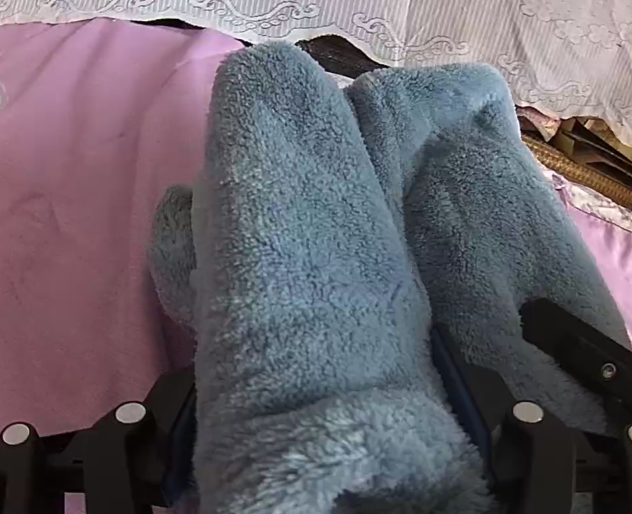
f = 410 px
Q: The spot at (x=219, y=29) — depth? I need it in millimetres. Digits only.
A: 473
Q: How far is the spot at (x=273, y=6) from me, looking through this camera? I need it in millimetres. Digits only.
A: 479
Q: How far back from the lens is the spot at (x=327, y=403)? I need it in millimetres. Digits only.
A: 73
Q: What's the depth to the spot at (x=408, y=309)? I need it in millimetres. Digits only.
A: 101
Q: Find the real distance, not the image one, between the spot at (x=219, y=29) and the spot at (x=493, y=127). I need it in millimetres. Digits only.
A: 459
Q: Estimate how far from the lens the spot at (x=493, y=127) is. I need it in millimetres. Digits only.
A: 145
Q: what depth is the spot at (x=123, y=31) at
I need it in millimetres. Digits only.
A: 384
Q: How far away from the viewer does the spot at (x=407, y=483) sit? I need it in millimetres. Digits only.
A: 66
